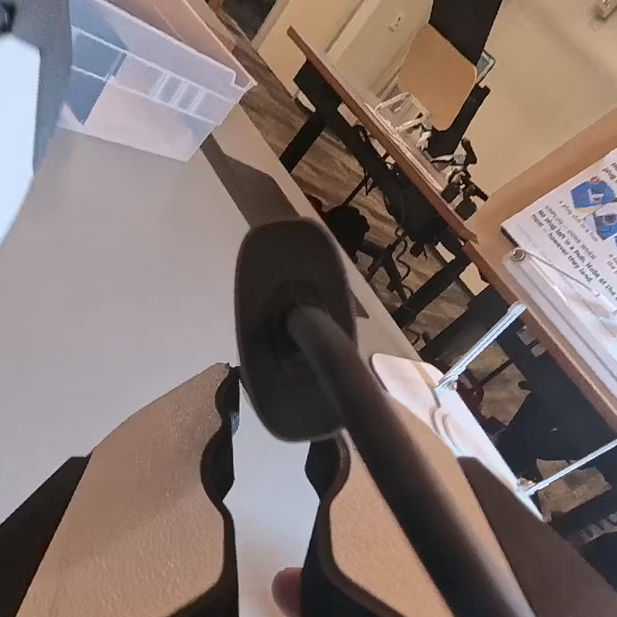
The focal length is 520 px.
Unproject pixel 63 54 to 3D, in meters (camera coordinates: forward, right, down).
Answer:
(0.218, -0.096, -0.095)

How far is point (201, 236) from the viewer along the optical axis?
18.68 inches

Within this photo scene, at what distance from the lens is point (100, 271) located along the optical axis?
339 mm

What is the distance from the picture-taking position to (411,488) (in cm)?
6.0

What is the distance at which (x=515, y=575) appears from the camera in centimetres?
6.9

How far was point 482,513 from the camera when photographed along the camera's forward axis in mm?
80

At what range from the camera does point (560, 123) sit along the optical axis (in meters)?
4.611

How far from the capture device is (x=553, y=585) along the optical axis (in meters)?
0.068

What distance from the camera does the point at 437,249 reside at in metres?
5.000

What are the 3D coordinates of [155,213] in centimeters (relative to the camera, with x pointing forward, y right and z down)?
(44.8, -12.8, -7.3)

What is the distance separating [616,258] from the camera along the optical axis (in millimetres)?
463

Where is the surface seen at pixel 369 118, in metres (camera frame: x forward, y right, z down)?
(2.047, 0.208, -0.644)
